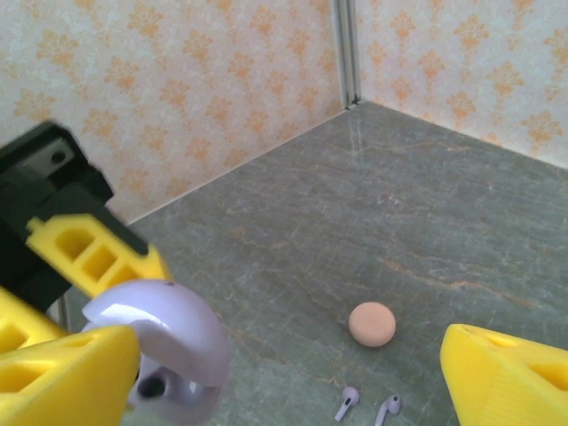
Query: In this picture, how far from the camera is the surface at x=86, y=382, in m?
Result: It's roughly 0.072 m from the lens.
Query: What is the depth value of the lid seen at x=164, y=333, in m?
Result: Approximately 0.094 m.
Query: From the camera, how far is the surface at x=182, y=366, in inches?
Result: The camera is 3.8 in from the surface at x=182, y=366.
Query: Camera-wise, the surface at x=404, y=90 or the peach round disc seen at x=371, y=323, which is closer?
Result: The nearer one is the peach round disc seen at x=371, y=323.
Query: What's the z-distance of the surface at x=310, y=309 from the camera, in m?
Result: Looks like 0.420 m.
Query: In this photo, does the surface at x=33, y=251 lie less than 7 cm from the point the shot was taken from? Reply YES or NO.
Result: NO.
